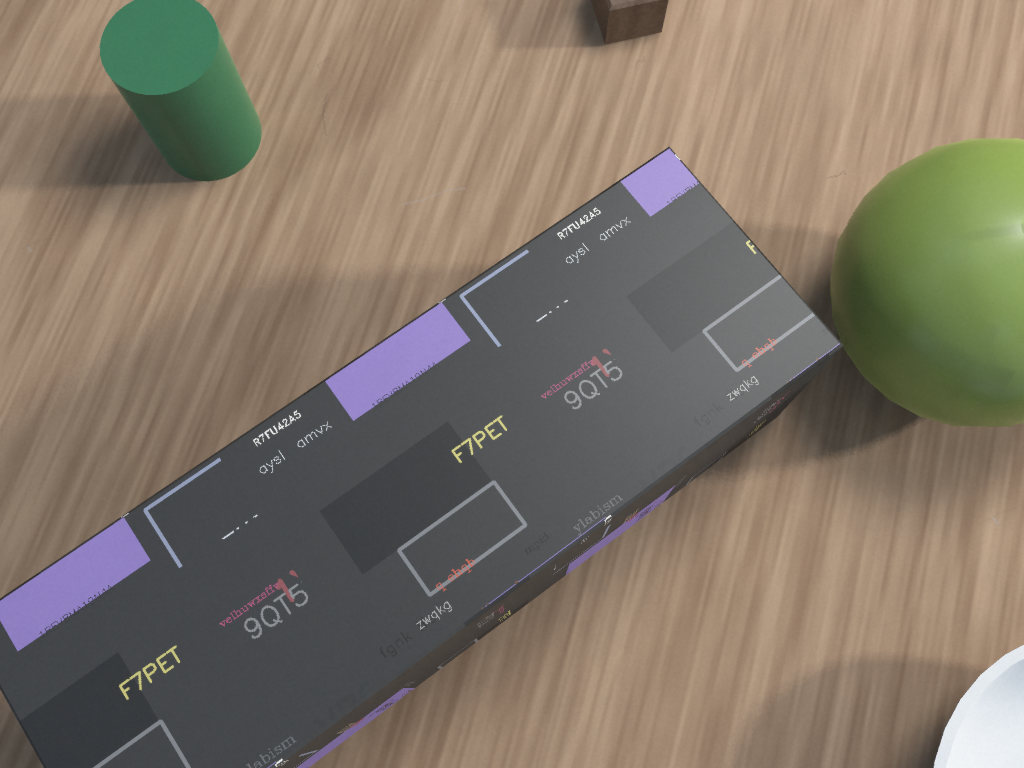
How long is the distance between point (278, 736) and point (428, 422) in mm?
78

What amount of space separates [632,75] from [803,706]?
0.697 ft

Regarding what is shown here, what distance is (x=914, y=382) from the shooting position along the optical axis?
0.897 feet

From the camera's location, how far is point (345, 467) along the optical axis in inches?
9.53

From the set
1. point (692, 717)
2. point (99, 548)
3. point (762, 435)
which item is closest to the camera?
point (99, 548)

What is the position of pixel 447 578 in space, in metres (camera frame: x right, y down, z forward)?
(-0.015, 0.045, 0.234)

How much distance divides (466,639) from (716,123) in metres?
0.19

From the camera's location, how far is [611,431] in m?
0.24

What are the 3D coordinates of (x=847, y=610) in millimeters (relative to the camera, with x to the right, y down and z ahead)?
(99, 67, 300)

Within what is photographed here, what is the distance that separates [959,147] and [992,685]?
0.14 metres

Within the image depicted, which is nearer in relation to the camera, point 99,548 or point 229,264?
point 99,548

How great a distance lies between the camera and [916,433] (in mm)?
315

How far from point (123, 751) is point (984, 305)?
22.8cm

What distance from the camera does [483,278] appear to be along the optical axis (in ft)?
0.84

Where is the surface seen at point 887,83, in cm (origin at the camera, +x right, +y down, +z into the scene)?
(12.9, -10.3, 35.1)

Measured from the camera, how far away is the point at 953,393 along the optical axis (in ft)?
0.88

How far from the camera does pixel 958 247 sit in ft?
0.84

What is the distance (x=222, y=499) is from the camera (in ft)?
0.79

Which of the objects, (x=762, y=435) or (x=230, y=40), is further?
(x=230, y=40)

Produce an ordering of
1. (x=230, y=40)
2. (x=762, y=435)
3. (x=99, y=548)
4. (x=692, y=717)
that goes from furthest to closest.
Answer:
(x=230, y=40) → (x=762, y=435) → (x=692, y=717) → (x=99, y=548)

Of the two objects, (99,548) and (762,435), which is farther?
(762,435)

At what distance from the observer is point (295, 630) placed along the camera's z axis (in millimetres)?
231

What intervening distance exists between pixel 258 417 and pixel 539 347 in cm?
11.2
